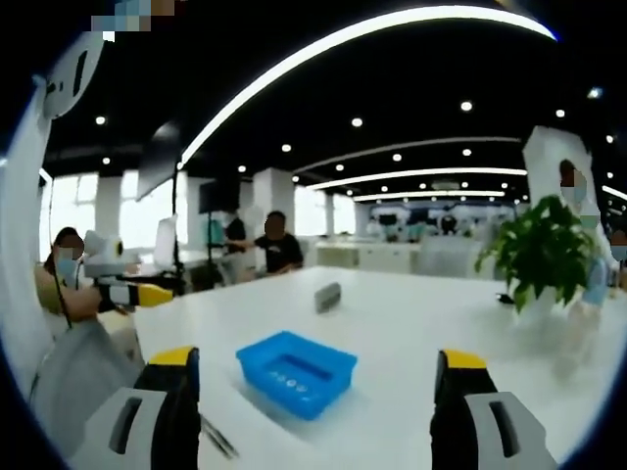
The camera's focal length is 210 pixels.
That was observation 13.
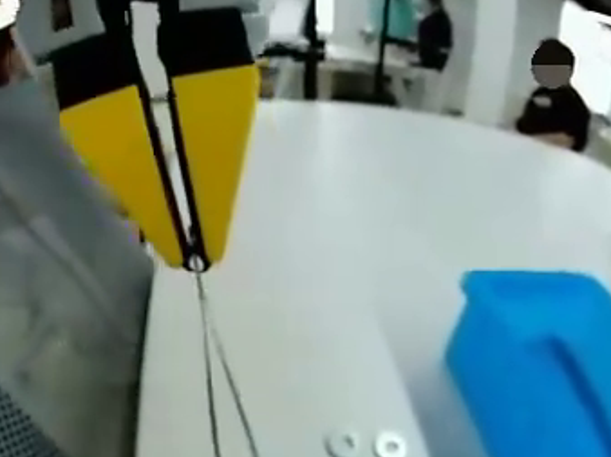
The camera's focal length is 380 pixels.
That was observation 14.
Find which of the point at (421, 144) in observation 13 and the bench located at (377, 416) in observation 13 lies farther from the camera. the point at (421, 144) in observation 13
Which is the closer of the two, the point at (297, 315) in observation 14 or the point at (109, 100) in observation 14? the point at (109, 100) in observation 14
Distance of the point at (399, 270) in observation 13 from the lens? 2.6 m
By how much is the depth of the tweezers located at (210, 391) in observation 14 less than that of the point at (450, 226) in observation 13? 4.3 m
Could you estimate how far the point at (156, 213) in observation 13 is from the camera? 3.0 m
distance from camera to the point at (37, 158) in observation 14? 0.2 m
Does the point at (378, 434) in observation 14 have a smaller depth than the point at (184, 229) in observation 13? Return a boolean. true
